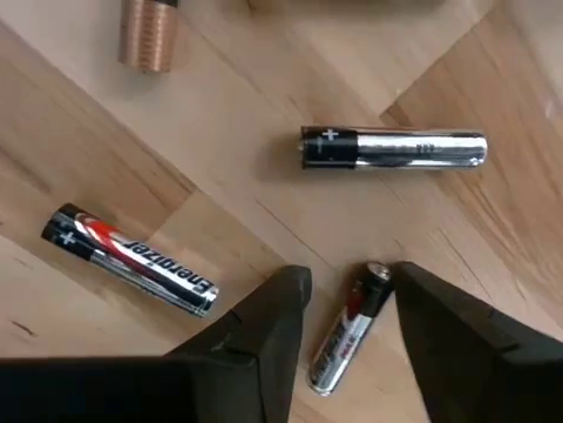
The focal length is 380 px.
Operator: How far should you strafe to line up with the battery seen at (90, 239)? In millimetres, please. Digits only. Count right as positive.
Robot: -65
